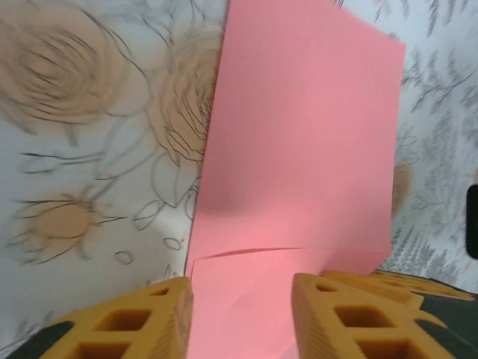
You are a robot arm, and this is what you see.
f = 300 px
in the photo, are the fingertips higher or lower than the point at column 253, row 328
Higher.
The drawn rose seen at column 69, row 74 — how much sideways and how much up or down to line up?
Left 4.0 centimetres / up 6.5 centimetres.
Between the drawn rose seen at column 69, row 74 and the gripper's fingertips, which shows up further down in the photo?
The gripper's fingertips.
